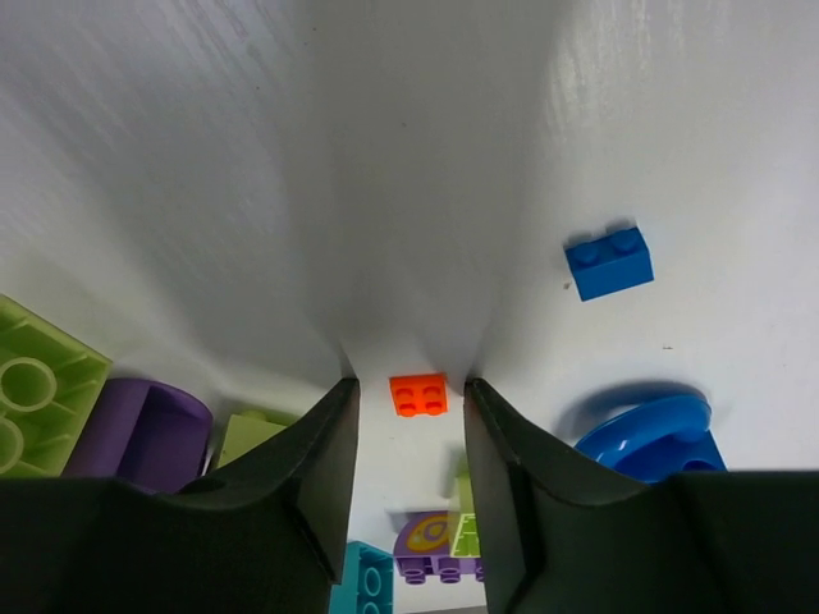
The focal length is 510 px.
Compared to the larger lime green block at [53, 376], does the tiny blue lego at [607, 265] lie to the left or the right in this wrist-camera image?
Answer:
right
If someone slid the larger lime green block at [53, 376] over to the tiny blue lego at [607, 265], would it travel up or down in the frame?
Answer:
up
